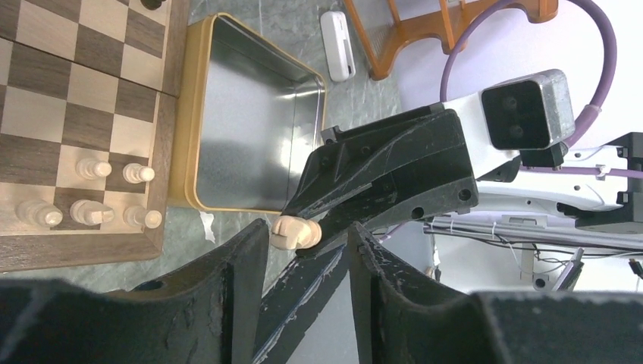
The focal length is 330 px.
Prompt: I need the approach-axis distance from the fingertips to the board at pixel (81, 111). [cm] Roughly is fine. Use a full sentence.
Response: To be level with the board at pixel (81, 111), the gripper must still advance 10 cm.

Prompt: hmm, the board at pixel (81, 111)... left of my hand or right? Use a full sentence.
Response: To reach the board at pixel (81, 111), the hand has to go left.

